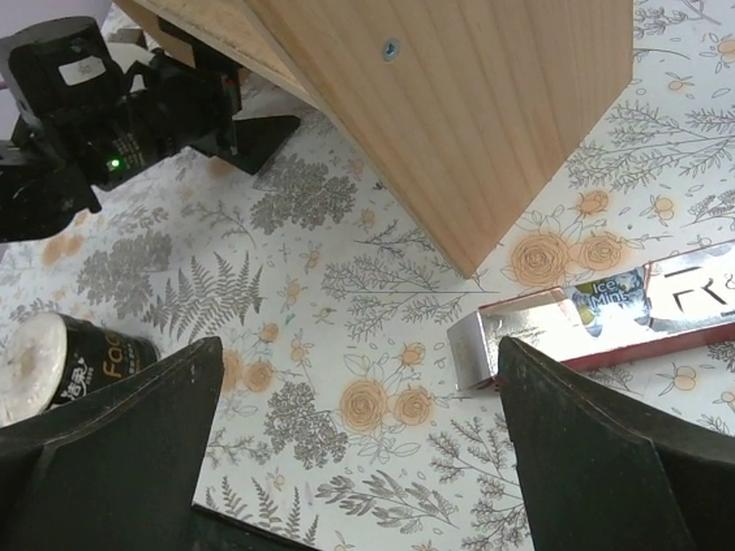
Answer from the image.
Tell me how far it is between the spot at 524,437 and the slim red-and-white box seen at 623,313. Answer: ~0.208 m
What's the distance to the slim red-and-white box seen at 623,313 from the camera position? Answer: ~0.299 m
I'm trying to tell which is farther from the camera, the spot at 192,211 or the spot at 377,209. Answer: The spot at 192,211
